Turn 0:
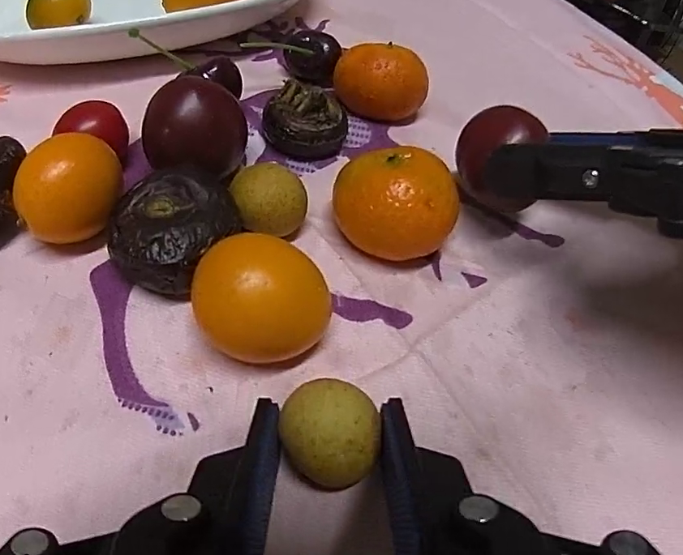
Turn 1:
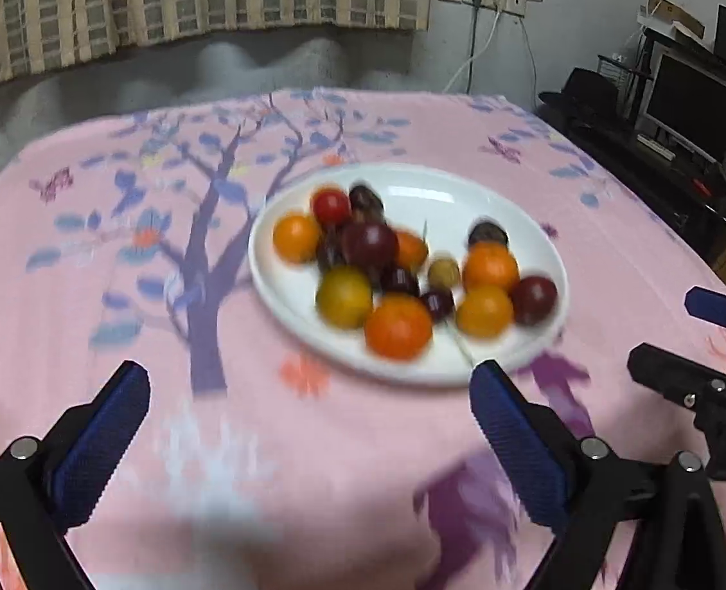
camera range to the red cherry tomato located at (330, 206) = 0.327 metres.
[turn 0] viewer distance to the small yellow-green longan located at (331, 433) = 0.108 metres.
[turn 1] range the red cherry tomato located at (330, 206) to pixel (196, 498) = 0.245 metres.
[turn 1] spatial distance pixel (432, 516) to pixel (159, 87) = 1.079 metres.
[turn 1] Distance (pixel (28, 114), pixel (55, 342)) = 0.990 metres.
